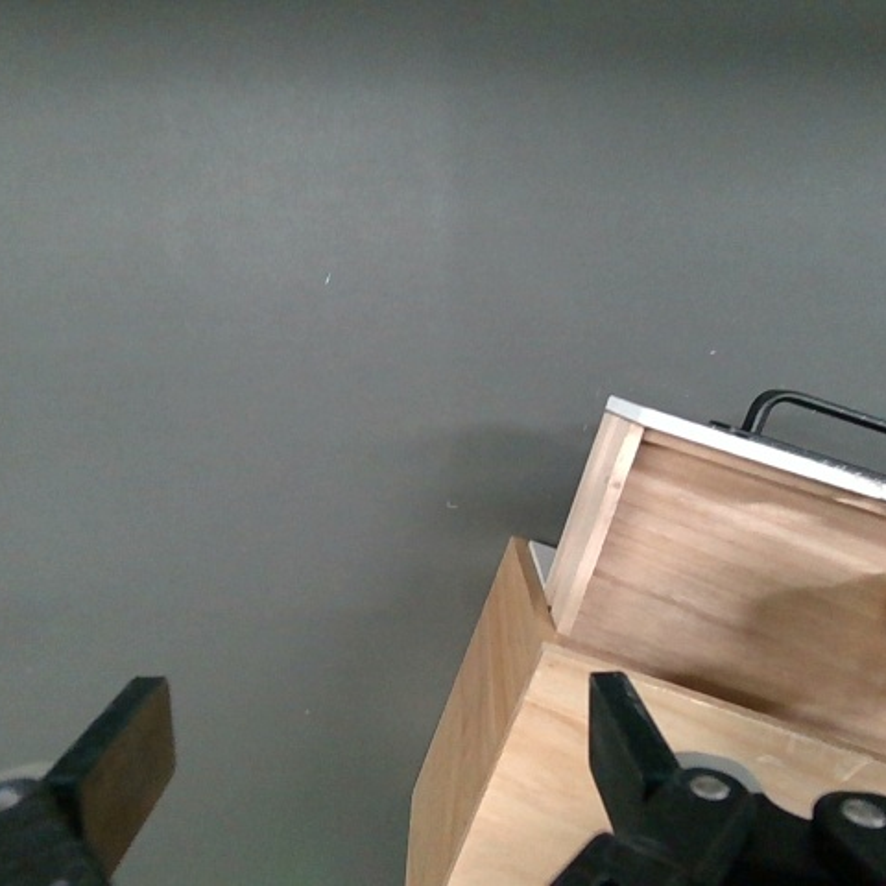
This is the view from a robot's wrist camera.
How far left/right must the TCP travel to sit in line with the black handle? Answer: My estimate is 23.3 centimetres right.
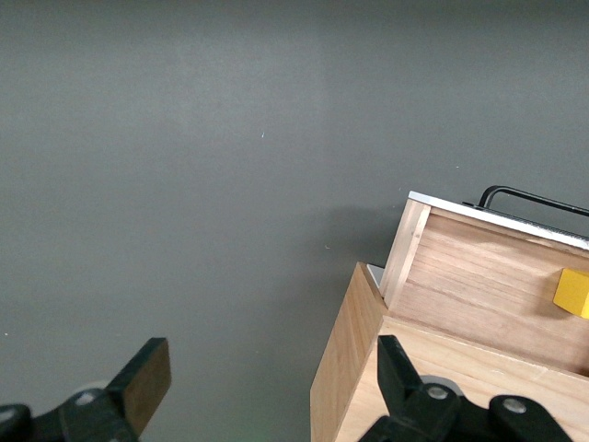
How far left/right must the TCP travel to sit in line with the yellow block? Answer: My estimate is 34.5 centimetres right.
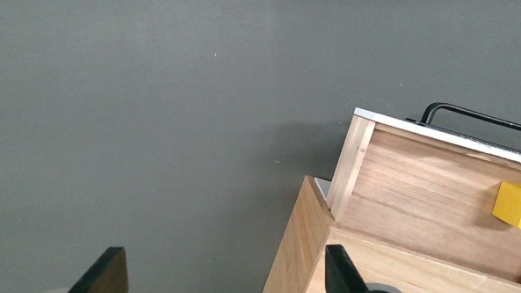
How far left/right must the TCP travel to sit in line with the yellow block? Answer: My estimate is 34.5 centimetres right.
